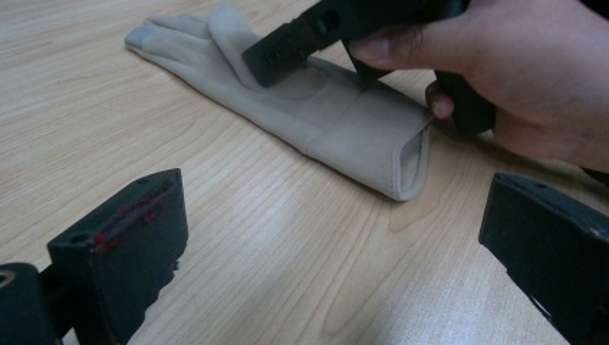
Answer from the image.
Q1. Depth order question: does the spot at pixel (78, 94) come after the spot at pixel (407, 296) going away from the camera? (yes/no)
A1. Yes

Q2. From the camera, how far is the spot at pixel (491, 33)? No need to be exact. Don't use digits.
A2. Five inches

Q3. What's the distance to the spot at pixel (129, 167) from the camera position? No need to be exact. Don't use digits.
A3. Six inches

Q4. Is the spot at pixel (256, 312) less than 2 inches out from the lens? (yes/no)
A4. No

Q5. Does the camera see the spot at pixel (56, 200) from a shorter distance than the spot at pixel (421, 84)? (yes/no)
A5. Yes

